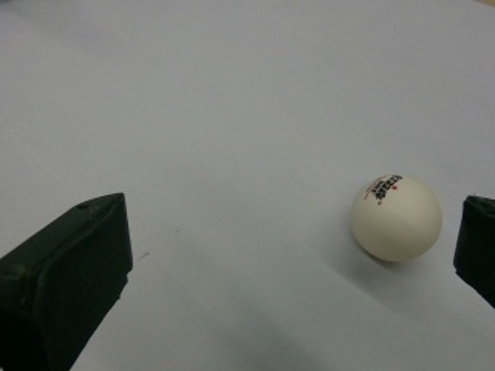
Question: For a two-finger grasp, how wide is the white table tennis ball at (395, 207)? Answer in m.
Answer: Approx. 0.038m.

